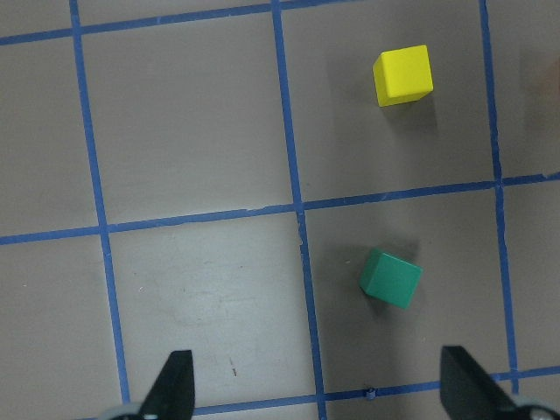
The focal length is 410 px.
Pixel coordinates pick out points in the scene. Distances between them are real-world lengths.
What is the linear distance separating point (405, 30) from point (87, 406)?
599 millimetres

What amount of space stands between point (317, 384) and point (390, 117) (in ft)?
1.106

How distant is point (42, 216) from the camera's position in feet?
1.611

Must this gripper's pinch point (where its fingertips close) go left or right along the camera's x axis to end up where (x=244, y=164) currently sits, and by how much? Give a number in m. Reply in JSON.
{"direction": "left", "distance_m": 0.058}

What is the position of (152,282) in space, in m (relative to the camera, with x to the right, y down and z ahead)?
(-0.158, 0.086, 0.495)

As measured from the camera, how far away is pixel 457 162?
0.486 m

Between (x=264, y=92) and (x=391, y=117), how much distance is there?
0.154 m

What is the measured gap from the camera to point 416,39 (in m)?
0.479

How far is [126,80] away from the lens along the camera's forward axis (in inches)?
19.00

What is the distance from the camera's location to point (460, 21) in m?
0.478

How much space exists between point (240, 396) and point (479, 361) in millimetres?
297

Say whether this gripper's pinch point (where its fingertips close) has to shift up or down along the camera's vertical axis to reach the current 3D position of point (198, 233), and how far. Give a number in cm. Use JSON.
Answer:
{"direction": "up", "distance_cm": 3.1}

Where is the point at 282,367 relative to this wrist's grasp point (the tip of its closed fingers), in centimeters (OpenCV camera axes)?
(-1.3, 13.5, 33.9)

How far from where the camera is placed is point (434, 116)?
0.484 m

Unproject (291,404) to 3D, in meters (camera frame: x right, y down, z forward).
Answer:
(0.012, 0.239, 0.502)

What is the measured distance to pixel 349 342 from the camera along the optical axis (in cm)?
49.8

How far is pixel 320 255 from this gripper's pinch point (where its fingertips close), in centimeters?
33.4

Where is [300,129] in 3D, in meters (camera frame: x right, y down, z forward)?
(0.022, -0.098, 0.485)

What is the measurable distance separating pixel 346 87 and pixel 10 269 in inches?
18.23

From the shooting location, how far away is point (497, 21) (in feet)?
1.567

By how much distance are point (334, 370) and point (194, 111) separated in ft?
1.174

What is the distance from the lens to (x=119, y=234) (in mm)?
492
